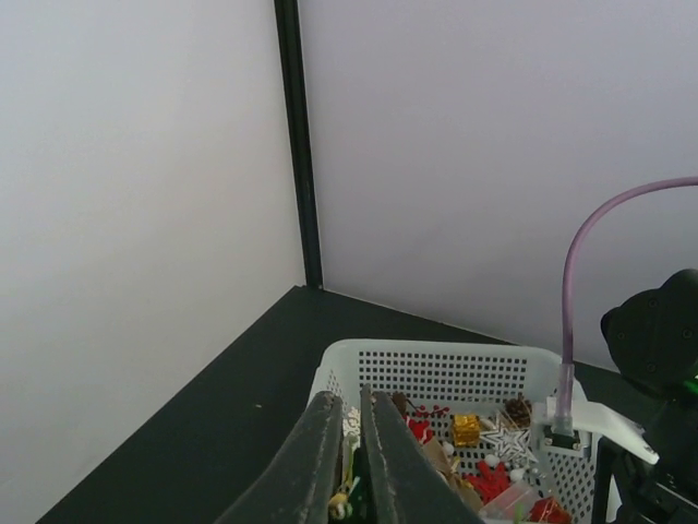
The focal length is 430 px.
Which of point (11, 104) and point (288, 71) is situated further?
point (288, 71)

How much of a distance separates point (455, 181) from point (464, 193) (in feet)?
0.09

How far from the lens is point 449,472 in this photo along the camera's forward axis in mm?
556

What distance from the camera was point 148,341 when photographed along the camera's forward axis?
638mm

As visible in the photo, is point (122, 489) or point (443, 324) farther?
point (443, 324)

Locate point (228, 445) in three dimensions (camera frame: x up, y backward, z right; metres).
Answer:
(-0.266, -0.626, -0.180)

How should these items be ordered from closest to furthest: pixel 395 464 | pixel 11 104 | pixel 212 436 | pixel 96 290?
1. pixel 395 464
2. pixel 11 104
3. pixel 96 290
4. pixel 212 436

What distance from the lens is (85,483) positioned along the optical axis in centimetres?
58.4

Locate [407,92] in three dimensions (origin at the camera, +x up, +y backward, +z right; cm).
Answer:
(28.8, -71.3, 9.4)

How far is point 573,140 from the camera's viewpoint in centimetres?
63.1

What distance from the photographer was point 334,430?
0.07 metres

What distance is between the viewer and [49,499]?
1.813 feet

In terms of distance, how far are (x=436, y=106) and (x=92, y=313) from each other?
594mm

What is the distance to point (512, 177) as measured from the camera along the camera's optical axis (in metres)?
0.70

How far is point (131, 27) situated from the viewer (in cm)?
50.8

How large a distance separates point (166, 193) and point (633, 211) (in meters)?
0.69

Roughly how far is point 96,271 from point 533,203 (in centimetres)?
65.4

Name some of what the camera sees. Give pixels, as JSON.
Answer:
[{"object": "green sprig", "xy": [360, 480]}]
